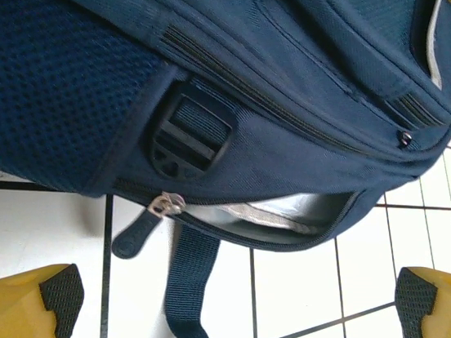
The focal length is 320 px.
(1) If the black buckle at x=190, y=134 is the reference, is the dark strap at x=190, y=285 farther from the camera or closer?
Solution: farther
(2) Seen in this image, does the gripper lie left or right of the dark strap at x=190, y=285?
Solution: right
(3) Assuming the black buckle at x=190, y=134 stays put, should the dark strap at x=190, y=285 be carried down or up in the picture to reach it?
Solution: up
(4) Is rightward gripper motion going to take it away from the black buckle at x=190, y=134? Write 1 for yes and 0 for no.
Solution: 1
